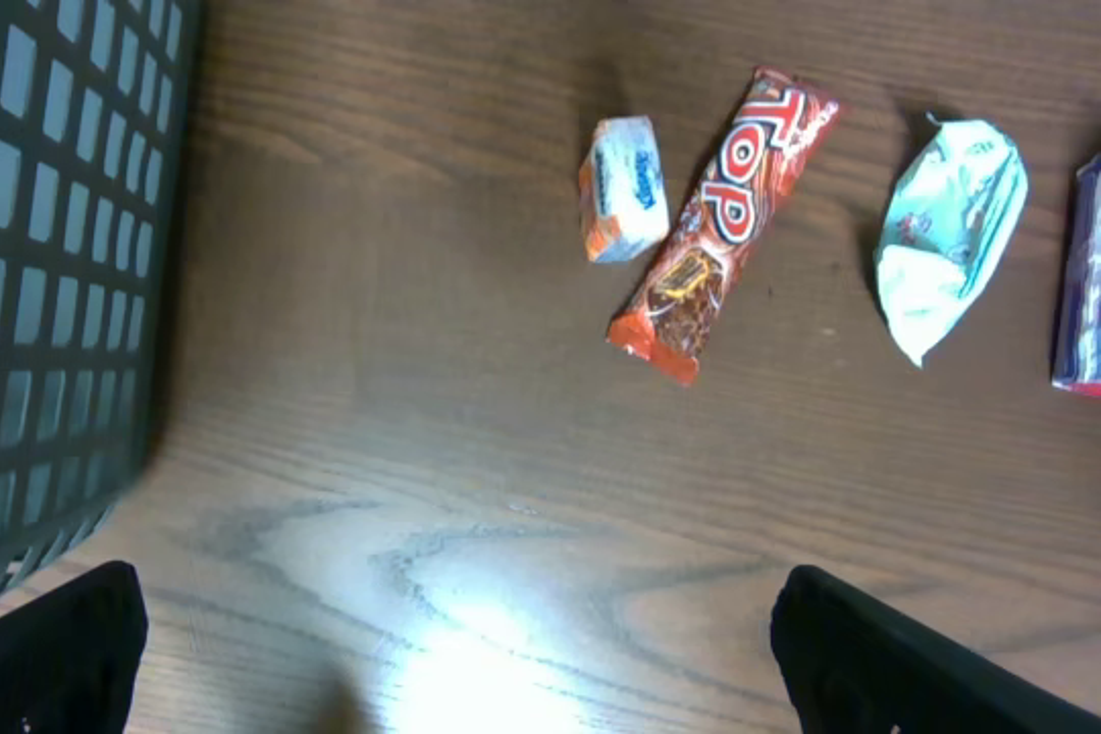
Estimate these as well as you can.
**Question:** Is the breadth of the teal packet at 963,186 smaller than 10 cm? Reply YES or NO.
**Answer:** YES

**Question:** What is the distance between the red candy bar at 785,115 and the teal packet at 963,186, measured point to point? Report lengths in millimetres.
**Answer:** approximately 89 mm

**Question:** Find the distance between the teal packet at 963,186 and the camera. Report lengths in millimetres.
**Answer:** approximately 317 mm

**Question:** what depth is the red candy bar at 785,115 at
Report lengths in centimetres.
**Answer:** approximately 34.0 cm

